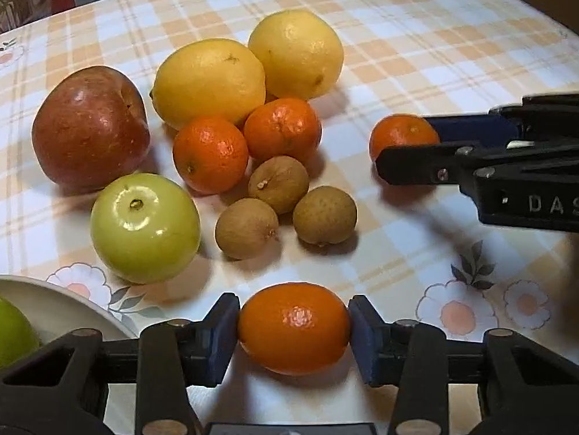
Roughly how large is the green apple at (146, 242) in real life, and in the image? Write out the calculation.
Actual size ≈ 4.6 cm
Edges: (139, 173), (151, 283)
Size in pixels = √((151 − 139)² + (283 − 173)²) = 111 px
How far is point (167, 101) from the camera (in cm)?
21.7
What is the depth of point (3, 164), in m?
0.231
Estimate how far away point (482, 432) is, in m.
0.056
